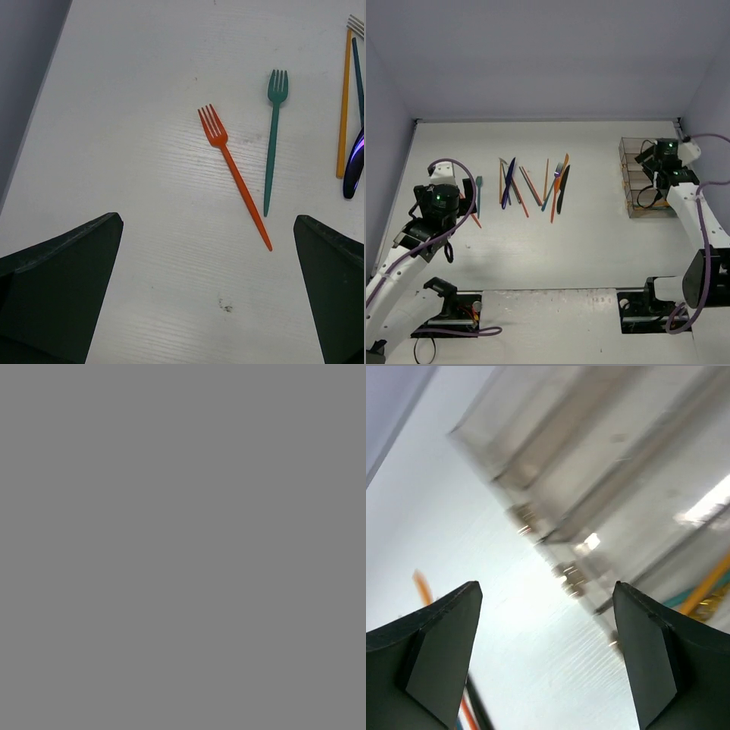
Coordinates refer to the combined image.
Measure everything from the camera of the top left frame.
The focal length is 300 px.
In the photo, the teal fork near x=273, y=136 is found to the right of the gripper.
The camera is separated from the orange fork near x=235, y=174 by 13 inches.
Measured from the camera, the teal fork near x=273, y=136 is 13 inches away.
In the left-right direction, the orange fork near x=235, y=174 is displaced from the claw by 1 inch right.
